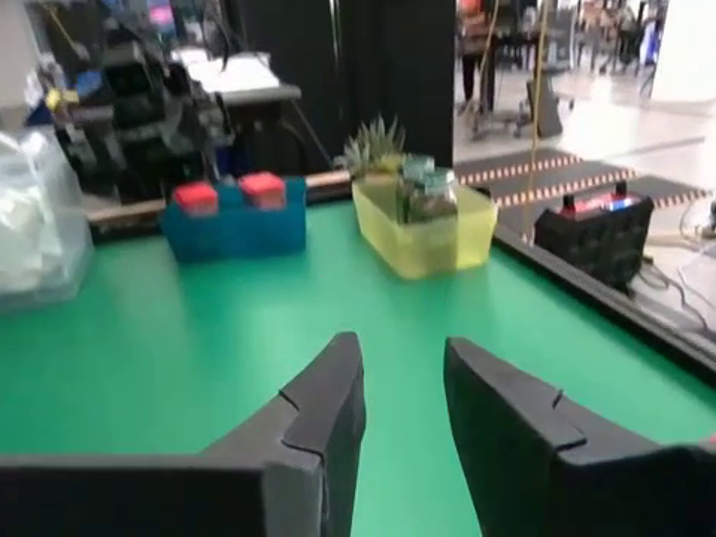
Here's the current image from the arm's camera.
If you measured straight from the blue bin at column 233, row 231 to the point at column 667, row 281 with a ruler, what would you get? (in centimetres)

215 centimeters

Straight-line distance, the point at column 551, row 170 to the point at column 581, row 54? (in centimetres)

239 centimeters

Judge whether the point at column 312, row 299 lies more than 90 centimeters away from the camera. Reply YES or NO.

NO

For the point at column 258, row 157 and the blue bin at column 233, row 231, whose distance to the camera is larger?

The point at column 258, row 157

Out of the point at column 175, row 70 and the point at column 581, row 54, which one is the farther away?

The point at column 581, row 54

The point at column 258, row 157 is how far from the point at column 312, row 299? (in centimetres)

109 centimeters

Which is more close to camera, the point at column 667, row 281 or the point at column 551, row 170?

The point at column 667, row 281

I want to know how far the point at column 491, row 94 is from the point at column 175, row 70. (in centimetres)

448 centimeters

